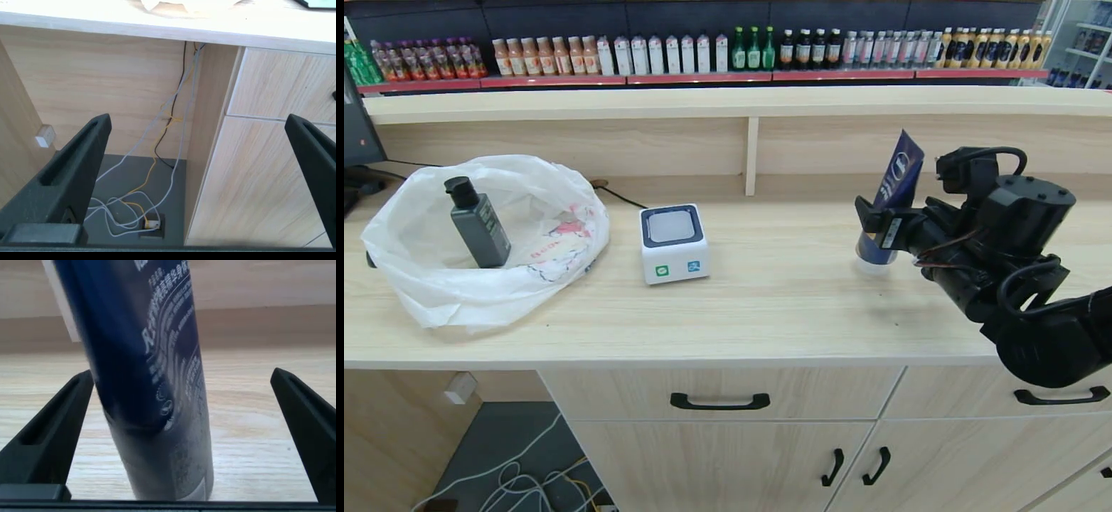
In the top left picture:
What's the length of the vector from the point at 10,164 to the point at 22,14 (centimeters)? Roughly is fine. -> 82 centimeters
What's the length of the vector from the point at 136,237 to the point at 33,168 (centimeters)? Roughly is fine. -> 57 centimeters
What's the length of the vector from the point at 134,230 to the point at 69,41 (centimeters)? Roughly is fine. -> 80 centimeters
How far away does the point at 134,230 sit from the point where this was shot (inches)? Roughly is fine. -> 40 inches
